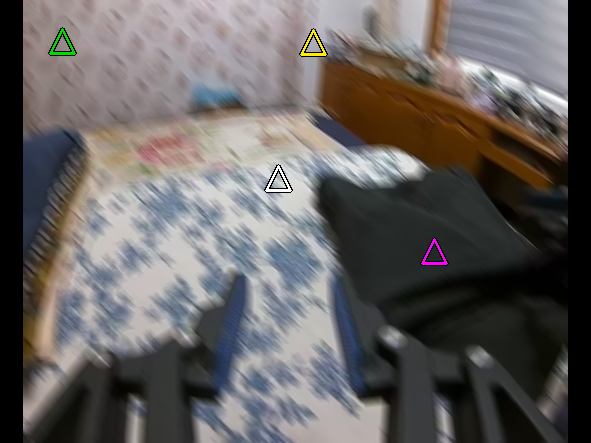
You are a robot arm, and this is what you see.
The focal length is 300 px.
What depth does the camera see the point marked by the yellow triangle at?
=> About 202.9cm.
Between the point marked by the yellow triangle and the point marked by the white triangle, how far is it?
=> About 211.7cm.
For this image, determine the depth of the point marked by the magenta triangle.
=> About 25.0cm.
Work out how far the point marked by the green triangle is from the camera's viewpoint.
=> About 117.9cm.
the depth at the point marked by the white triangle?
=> About 41.0cm.
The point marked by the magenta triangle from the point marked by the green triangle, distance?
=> About 221.7cm.
